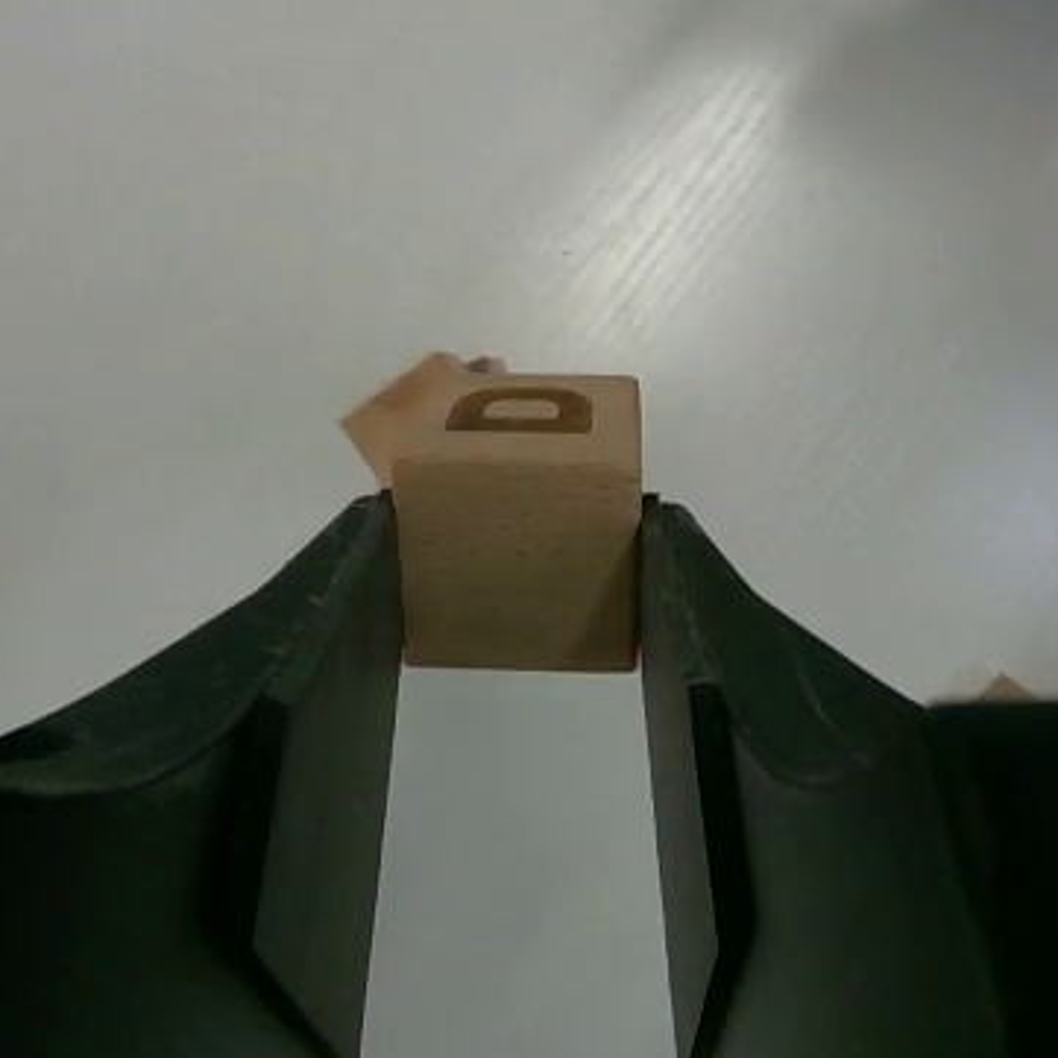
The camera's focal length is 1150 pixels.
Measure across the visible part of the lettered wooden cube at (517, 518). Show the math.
Actual size ≈ 3.9 cm
Opposite edges: (517, 376), (517, 666)
Size in pixels = 666 - 376 = 290 px
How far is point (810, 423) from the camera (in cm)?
41.7
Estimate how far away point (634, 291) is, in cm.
41.8
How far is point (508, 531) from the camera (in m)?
0.14
